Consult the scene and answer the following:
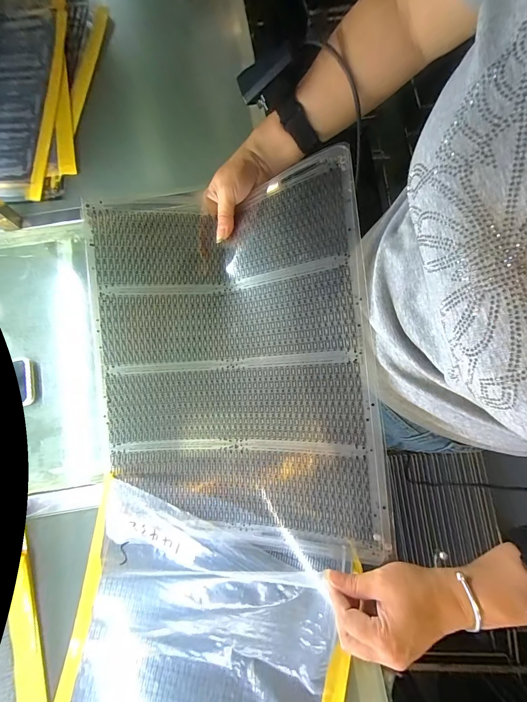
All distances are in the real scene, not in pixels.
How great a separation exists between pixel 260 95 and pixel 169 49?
0.734 meters

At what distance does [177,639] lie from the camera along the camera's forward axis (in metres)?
0.419

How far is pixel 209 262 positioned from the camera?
0.412 m

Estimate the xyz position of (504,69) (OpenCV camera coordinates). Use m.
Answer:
(0.114, -0.133, 0.144)

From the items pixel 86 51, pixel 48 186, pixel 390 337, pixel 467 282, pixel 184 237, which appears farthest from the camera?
pixel 86 51

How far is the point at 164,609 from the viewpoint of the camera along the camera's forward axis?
41.5 cm

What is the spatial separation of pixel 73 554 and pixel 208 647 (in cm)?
23.3

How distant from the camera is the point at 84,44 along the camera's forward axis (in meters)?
0.647

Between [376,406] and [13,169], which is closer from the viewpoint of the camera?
[376,406]

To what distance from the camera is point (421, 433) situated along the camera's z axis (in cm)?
38.4

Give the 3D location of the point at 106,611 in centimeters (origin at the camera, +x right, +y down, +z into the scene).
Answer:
(-22.1, 36.9, 43.1)

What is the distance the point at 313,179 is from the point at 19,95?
0.696 meters

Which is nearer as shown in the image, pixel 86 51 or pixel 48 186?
pixel 48 186

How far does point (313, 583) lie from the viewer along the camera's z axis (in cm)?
34.3

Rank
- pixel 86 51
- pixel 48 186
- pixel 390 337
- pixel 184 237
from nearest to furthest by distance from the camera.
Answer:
pixel 390 337
pixel 184 237
pixel 48 186
pixel 86 51

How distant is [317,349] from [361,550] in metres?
0.222

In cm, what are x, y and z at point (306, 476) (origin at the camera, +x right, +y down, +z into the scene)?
(5.0, 14.7, 35.7)

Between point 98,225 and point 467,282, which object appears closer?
point 467,282

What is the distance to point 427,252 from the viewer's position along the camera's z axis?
0.626 ft

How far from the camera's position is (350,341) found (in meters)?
0.329

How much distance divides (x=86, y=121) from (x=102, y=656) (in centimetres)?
94.2

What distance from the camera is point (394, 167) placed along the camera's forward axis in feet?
5.208

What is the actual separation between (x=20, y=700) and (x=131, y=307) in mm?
547
